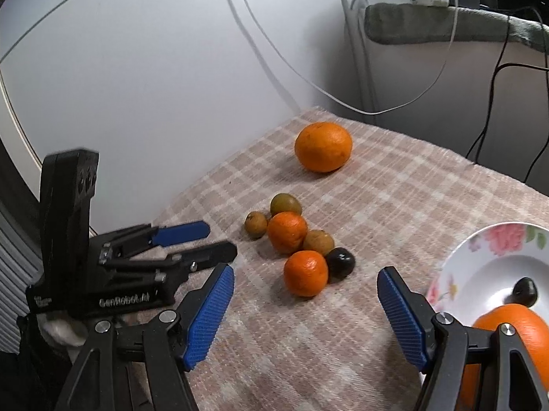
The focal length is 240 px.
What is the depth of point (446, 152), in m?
0.28
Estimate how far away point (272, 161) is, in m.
0.36
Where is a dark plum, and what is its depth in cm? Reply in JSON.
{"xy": [340, 263], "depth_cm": 19.0}
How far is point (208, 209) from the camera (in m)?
0.31
